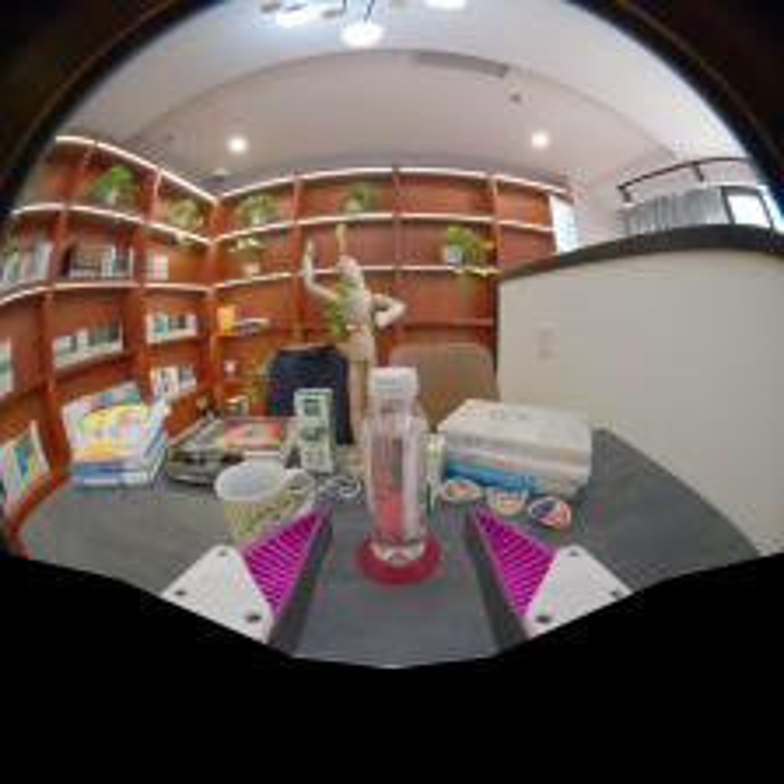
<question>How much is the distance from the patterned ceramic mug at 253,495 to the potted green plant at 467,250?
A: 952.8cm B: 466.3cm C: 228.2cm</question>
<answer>C</answer>
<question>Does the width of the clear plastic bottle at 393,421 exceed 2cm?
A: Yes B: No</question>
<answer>A</answer>
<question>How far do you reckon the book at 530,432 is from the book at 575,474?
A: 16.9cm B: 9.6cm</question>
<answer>B</answer>
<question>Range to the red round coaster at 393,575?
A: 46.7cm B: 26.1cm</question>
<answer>B</answer>
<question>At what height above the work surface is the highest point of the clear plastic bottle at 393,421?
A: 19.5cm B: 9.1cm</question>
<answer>A</answer>
